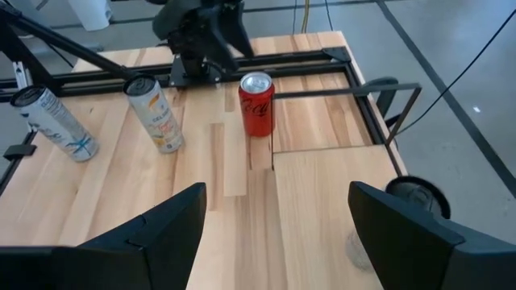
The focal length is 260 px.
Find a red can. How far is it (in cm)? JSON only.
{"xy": [256, 85], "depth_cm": 45.6}
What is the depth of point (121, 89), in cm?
64.4
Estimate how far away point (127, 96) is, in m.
0.415
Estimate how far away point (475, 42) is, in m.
2.078
